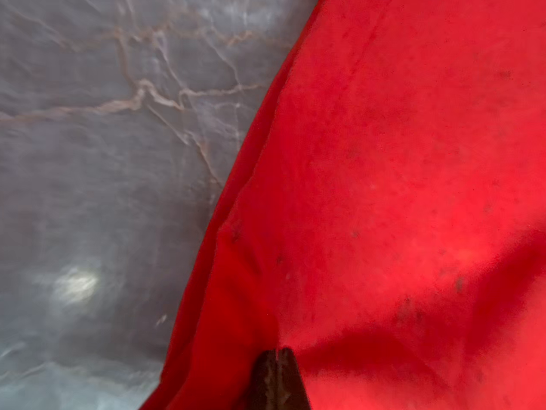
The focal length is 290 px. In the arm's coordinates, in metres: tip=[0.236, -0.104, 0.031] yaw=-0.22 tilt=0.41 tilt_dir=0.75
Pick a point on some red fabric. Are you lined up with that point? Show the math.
Red fabric: at (450, 234)
Where the gripper would land: (262, 333)
Error right in the image ≈ 0.068 m
Error up in the image ≈ 0.037 m
Image right, in the arm's axes = (cos(yaw), sin(yaw)) = (cos(-0.22), sin(-0.22)) = (0.976, -0.218)
Image up, in the arm's axes = (-sin(yaw), cos(yaw)) = (0.218, 0.976)
Move = error right * image right + error up * image up = 0.068 * (0.976, -0.218) + 0.037 * (0.218, 0.976) = (0.074, 0.021) m
Goal = tip + move = (0.236, -0.104) + (0.074, 0.021) = (0.310, -0.083) m
Length of the move = sqrt(0.074^2 + 0.021^2) = 0.077 m
Lined up (within 0.02 m)? 0.077 >= 0.02, so no
